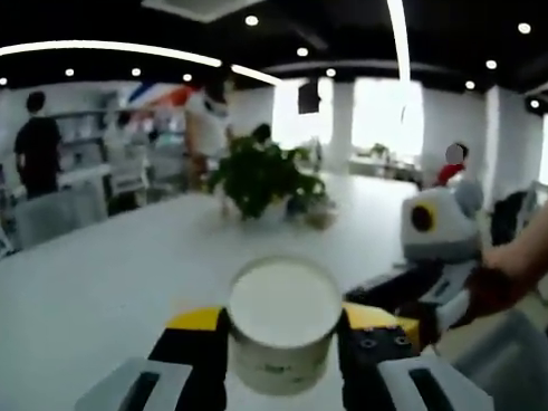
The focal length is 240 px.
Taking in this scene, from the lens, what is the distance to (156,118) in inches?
175.53

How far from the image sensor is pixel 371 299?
19.4 centimetres

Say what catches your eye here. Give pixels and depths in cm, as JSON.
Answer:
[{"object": "white table", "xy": [96, 289], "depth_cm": 43.4}, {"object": "potted plant", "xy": [263, 180], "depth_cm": 72.4}]

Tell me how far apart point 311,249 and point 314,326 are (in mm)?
622

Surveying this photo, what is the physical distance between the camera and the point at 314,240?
0.752 metres

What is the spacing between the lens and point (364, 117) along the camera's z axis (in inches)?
188.80

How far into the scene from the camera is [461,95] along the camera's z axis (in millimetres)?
3455

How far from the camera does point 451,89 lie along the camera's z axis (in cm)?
355.4

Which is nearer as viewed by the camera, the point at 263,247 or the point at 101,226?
the point at 263,247

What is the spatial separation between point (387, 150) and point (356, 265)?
4.199m

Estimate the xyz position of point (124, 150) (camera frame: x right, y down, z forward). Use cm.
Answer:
(-192.0, -71.0, 255.1)

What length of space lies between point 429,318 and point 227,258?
1.826 ft

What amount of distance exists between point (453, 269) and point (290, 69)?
5569 millimetres

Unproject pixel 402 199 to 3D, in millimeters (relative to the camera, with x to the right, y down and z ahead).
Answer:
(755, -37, 1253)

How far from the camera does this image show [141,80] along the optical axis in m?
4.187

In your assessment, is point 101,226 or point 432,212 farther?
point 101,226

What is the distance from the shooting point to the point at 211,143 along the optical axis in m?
1.492

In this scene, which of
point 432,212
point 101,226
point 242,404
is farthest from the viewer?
point 101,226
